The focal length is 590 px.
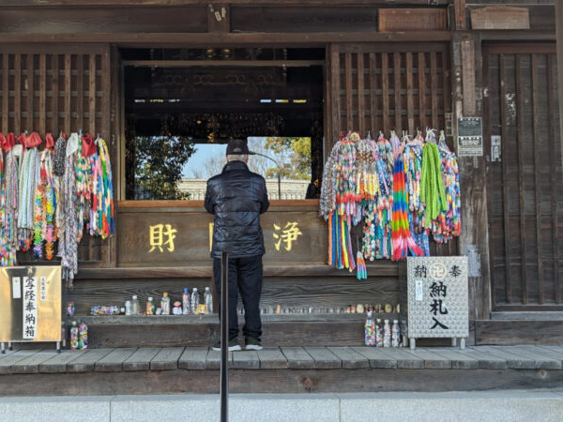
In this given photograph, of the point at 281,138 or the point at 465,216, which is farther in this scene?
the point at 281,138

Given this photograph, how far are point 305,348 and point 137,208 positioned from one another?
215 centimetres

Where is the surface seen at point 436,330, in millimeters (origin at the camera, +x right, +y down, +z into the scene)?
(1420, 1095, 5449)

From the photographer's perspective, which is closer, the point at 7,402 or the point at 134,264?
the point at 7,402

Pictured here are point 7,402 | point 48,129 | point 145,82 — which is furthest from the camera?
point 145,82

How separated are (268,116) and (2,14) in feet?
11.4

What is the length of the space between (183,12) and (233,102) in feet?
6.85

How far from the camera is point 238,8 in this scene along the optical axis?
5998 millimetres

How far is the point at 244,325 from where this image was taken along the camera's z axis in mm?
5328

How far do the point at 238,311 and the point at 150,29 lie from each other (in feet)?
9.75

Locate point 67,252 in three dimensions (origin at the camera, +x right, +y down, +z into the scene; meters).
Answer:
(-2.05, 0.40, 5.58)

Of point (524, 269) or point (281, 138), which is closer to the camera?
point (524, 269)

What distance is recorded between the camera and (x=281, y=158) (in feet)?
25.0

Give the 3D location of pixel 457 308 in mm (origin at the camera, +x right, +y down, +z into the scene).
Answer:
(1611, 890, 5463)

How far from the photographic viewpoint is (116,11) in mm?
5935

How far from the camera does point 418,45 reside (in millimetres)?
6035

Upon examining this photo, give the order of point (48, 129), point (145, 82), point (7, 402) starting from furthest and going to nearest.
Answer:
1. point (145, 82)
2. point (48, 129)
3. point (7, 402)

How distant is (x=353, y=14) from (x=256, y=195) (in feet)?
7.32

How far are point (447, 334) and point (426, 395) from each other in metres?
0.70

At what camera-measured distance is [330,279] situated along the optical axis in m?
5.93

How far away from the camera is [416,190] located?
579 centimetres

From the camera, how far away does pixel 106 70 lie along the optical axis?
5.87 meters

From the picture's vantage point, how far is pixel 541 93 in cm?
615
